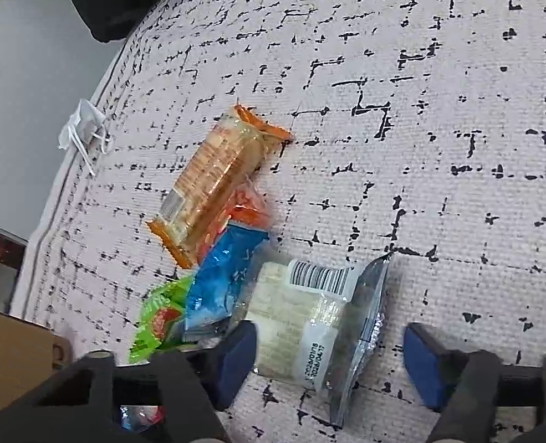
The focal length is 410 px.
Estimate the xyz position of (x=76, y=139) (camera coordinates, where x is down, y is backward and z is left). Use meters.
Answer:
(-0.091, -0.417, 0.221)

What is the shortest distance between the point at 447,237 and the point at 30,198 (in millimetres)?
1429

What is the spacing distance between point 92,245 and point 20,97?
115.1 cm

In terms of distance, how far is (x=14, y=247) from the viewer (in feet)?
5.25

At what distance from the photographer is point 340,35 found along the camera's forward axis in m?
0.25

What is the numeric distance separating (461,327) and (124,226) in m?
0.27

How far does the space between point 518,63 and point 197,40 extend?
0.28 m

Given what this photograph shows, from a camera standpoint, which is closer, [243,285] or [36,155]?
[243,285]

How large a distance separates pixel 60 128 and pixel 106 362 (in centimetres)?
144.7

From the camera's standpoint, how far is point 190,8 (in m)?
0.41

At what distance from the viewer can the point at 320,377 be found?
0.14 m

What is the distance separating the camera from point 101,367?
85 mm

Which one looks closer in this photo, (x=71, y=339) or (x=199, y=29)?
(x=71, y=339)

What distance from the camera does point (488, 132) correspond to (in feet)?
0.53

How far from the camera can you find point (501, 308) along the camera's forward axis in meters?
0.13

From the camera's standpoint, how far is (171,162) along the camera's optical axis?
315 mm

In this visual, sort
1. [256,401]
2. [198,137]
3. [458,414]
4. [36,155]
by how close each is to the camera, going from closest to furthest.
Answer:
[458,414] → [256,401] → [198,137] → [36,155]

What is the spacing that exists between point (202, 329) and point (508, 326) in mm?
138

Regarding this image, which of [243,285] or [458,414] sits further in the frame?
[243,285]

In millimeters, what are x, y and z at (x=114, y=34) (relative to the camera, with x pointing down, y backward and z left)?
(-265, -518, 234)

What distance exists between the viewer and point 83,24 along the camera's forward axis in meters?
1.27

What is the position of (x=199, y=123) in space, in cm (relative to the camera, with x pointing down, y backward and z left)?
(-7.4, -30.7, 5.7)

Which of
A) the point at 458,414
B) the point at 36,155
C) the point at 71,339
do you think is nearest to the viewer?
the point at 458,414
